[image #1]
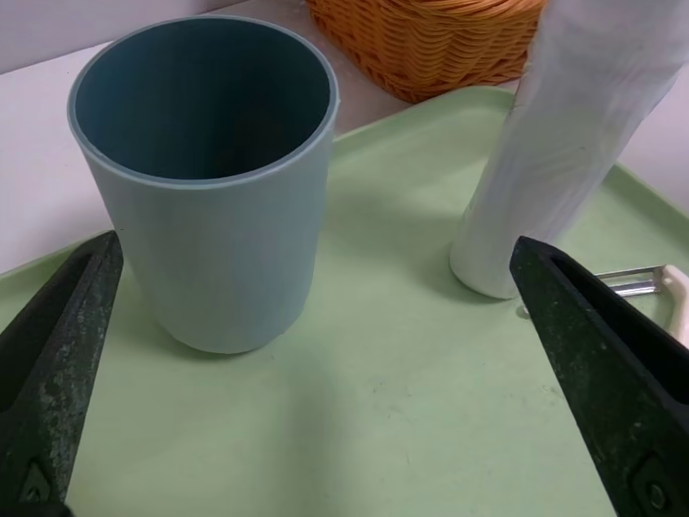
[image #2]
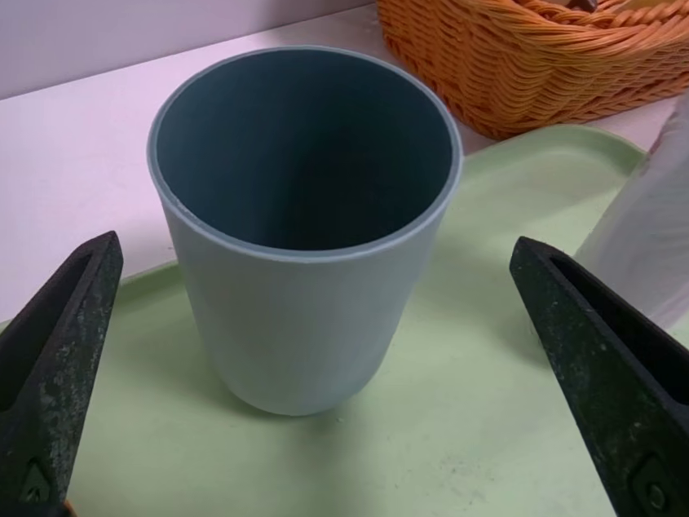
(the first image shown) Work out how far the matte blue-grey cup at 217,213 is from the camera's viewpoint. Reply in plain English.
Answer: Measured from the camera, the matte blue-grey cup at 217,213 is 0.13 metres away.
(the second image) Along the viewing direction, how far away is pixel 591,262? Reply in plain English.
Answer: The camera is separated from pixel 591,262 by 0.18 metres.
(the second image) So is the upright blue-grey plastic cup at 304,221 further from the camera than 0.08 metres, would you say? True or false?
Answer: True.
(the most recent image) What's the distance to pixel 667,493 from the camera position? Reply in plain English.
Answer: The distance from the camera to pixel 667,493 is 0.08 metres.
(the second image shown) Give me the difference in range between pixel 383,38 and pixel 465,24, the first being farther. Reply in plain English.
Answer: Pixel 383,38 is farther from the camera than pixel 465,24 by 0.10 metres.
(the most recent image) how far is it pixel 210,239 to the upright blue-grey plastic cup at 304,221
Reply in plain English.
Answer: Pixel 210,239 and the upright blue-grey plastic cup at 304,221 are 0.09 metres apart.
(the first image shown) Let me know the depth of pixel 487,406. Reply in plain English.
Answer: In camera coordinates, pixel 487,406 has a depth of 0.21 metres.
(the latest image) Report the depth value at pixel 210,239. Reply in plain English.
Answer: Pixel 210,239 is at a depth of 0.10 metres.
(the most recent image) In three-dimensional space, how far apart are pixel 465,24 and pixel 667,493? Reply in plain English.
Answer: The Euclidean distance from pixel 465,24 to pixel 667,493 measures 0.21 metres.
